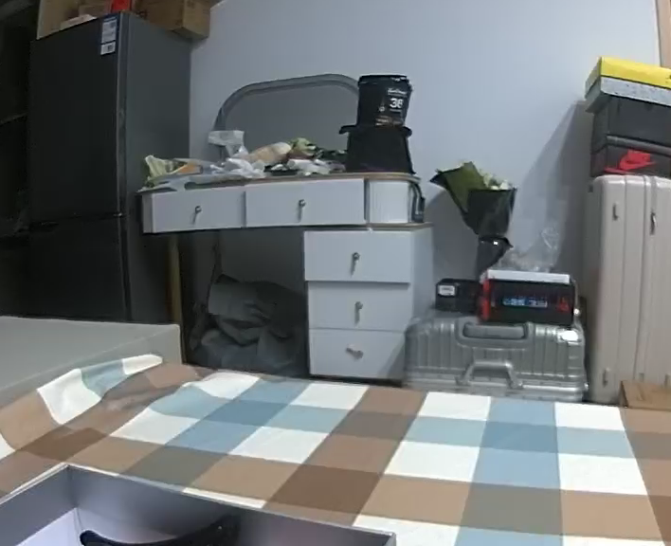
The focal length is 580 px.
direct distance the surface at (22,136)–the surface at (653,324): 2532 mm.
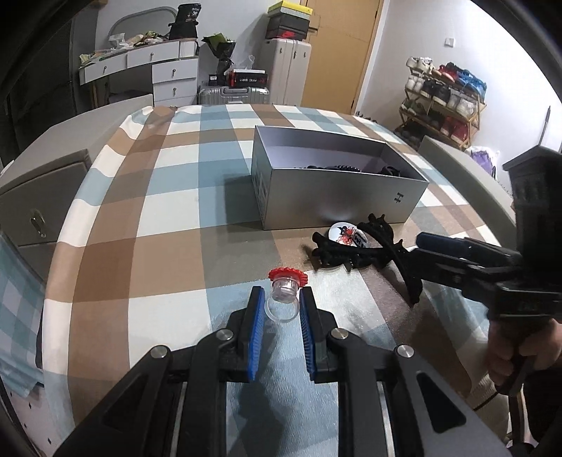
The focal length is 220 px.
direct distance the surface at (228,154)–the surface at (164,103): 1514 mm.
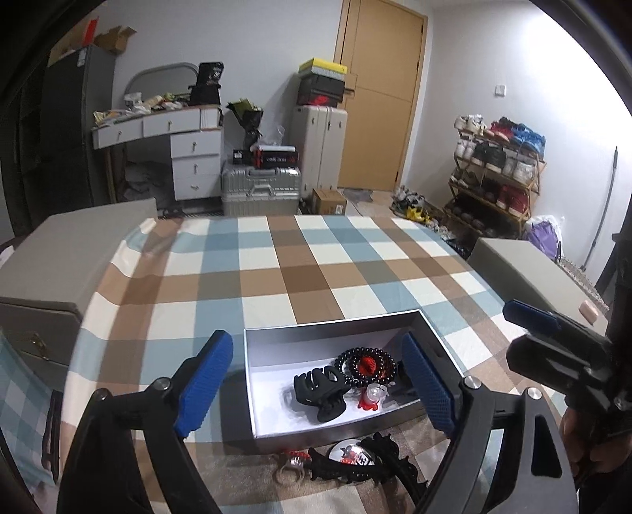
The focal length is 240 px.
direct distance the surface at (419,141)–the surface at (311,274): 2383 mm.
